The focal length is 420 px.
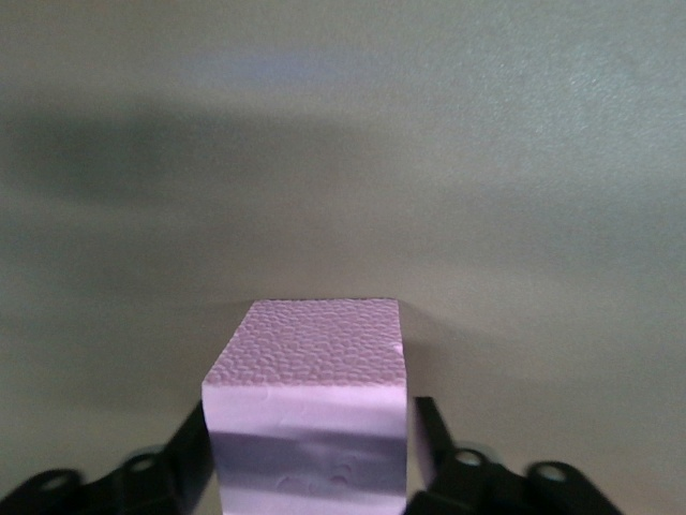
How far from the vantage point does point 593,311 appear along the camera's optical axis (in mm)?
165

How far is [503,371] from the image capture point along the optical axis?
17.6cm

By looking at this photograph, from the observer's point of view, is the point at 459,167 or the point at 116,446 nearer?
the point at 459,167

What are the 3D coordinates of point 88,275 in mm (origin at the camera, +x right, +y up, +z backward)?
(-110, -7, -177)

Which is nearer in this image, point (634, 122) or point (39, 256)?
point (634, 122)

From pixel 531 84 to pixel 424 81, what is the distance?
36 mm

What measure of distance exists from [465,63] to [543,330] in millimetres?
108

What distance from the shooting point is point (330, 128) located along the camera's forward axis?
15.1cm

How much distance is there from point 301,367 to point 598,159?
12.6 cm

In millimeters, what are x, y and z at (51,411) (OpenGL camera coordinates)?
(-143, -74, -201)

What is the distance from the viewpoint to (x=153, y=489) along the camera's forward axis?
0.096 metres

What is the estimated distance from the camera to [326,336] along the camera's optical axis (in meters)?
0.143

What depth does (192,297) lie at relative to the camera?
0.176 meters

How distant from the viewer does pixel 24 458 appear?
211mm

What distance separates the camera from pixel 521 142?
0.484 ft

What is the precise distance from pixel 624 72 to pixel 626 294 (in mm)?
82

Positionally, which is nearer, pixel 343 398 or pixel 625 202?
pixel 343 398

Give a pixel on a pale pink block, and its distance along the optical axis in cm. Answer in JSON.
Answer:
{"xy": [311, 413], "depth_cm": 11.7}
